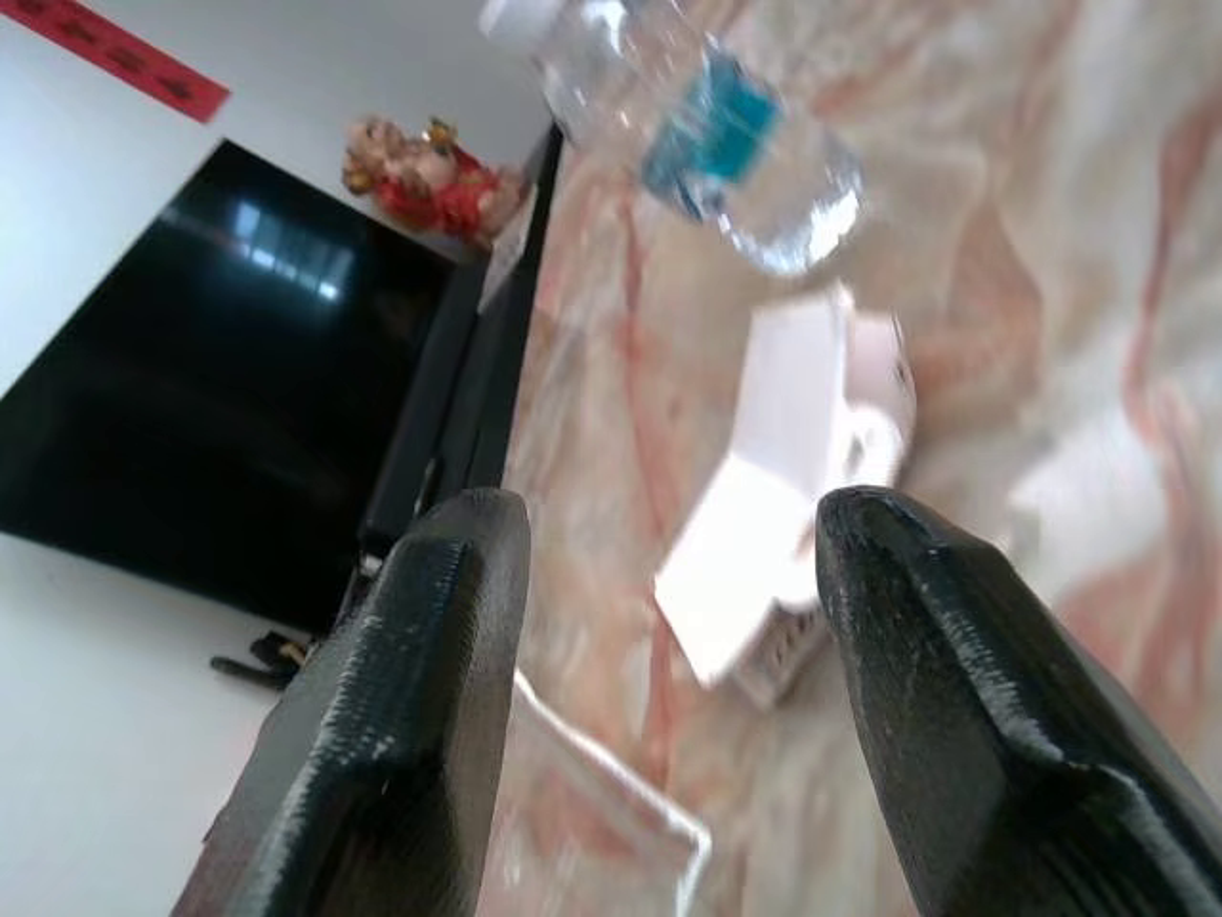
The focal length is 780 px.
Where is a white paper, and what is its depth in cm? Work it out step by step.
Position in the image: (793, 507)
Edge pixels: (717, 683), (855, 313)
Size in pixels = sqrt((855 - 717)^2 + (683 - 313)^2) = 395 px
Physical size: about 10.0 cm
Distance from the camera = focal length * physical size / size in pixels = 780 * 10.0 / 395 = 19.7 cm
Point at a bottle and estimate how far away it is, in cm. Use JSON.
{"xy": [697, 125], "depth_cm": 24.6}
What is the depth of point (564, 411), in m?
0.473
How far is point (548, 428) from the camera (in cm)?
48.5
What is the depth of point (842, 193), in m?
0.272
